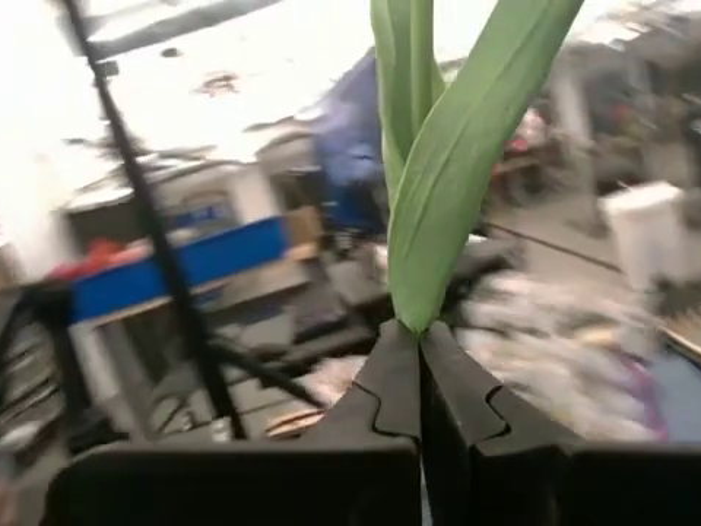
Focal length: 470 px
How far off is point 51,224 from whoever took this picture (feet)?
11.8 feet
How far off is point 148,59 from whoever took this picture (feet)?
11.9 feet
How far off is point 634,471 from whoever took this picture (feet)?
0.1 feet
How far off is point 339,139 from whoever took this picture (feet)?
4.6 feet
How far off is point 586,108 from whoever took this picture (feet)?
13.2 feet
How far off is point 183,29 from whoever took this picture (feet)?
11.9 feet
